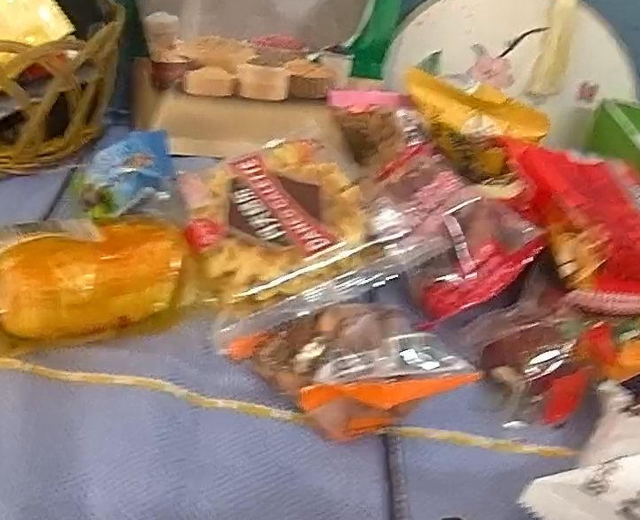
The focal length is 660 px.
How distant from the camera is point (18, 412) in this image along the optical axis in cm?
20.6

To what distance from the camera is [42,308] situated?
22.0 cm

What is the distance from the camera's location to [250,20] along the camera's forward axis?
337 millimetres

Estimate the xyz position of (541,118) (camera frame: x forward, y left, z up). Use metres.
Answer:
(0.331, -0.119, 0.078)

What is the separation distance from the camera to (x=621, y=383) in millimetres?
252

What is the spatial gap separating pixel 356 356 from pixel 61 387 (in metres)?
0.10

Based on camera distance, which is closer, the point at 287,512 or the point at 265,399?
the point at 287,512

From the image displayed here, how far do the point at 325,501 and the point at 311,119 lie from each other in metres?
0.22

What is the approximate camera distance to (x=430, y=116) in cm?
35.5

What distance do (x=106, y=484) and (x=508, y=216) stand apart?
20.2 centimetres

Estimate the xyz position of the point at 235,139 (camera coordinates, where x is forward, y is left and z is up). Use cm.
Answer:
(35.9, 4.5, 6.8)

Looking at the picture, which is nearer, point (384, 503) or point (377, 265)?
point (384, 503)

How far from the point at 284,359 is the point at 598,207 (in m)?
0.16

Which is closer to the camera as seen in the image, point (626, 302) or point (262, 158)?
point (626, 302)

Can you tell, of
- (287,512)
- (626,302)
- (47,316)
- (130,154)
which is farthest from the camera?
(130,154)

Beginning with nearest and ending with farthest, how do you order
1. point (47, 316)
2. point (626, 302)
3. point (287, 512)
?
point (287, 512)
point (47, 316)
point (626, 302)

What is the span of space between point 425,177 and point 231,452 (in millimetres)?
158

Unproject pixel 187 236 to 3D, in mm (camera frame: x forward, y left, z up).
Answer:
(272, 55, 10)

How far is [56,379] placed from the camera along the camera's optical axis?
8.70 inches

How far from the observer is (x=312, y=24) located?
0.35 meters

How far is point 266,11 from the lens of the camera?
33.7 cm

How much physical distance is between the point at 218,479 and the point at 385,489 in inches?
2.21

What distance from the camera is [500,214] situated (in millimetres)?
288
